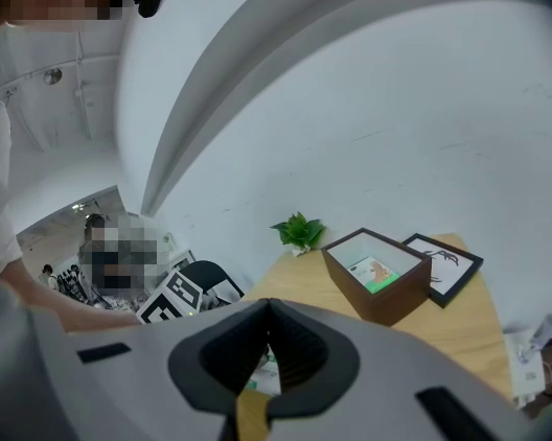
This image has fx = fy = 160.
State how much farther from the camera the point at x=125, y=181 is than the point at x=244, y=318. Report lengths in centimeters. Answer in JSON. -> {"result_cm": 201.6}
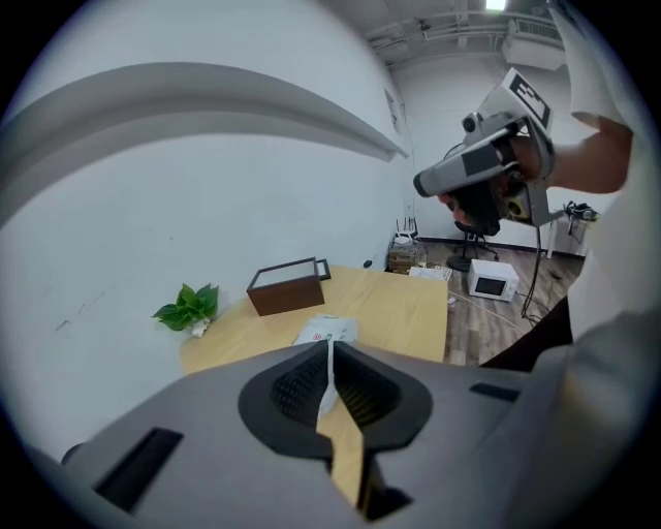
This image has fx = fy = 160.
State how much farther from the camera the point at x=402, y=137 is than the point at x=311, y=316. Report lengths in centimeters. Answer in JSON. -> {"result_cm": 131.8}
